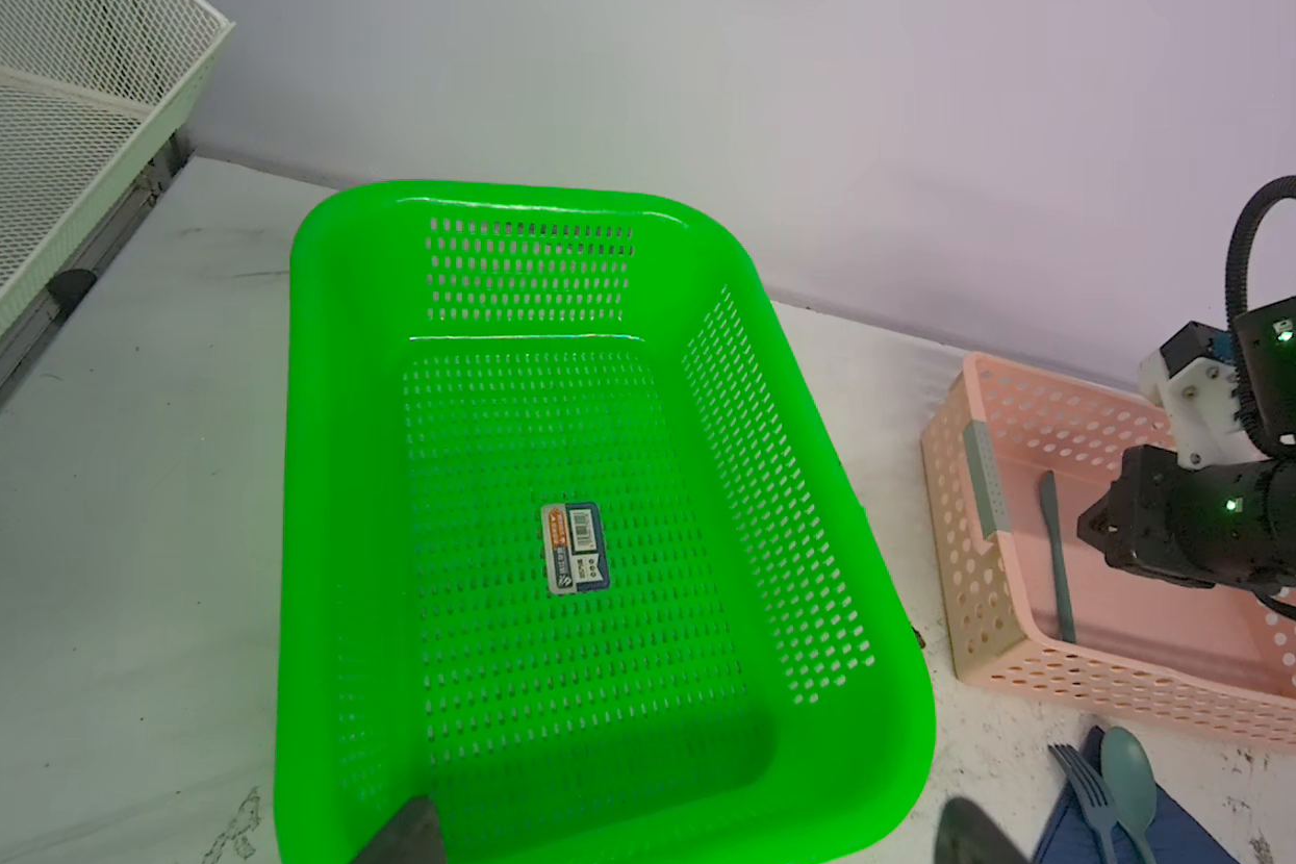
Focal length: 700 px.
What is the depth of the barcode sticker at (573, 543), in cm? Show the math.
Actual span ≈ 5.3 cm
Opposite edges: (568, 504), (580, 593)
Span in pixels = √((580 − 568)² + (593 − 504)²) = 90 px
Distance from the camera = focal length × actual span ÷ span in pixels = 700 × 5.3 ÷ 90 = 41.2 cm
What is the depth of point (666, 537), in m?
0.44
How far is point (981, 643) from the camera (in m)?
0.42
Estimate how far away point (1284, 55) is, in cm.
47.9
